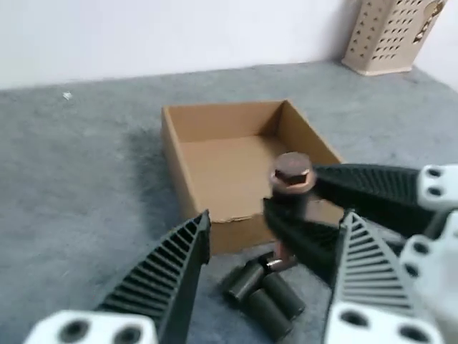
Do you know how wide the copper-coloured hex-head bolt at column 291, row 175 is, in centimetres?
1.8 cm
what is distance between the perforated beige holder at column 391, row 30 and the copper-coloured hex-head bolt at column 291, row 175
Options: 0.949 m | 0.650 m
0.650 m
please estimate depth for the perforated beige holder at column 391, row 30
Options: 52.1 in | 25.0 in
25.0 in
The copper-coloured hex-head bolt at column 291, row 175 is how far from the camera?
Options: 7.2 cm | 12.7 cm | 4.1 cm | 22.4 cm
12.7 cm
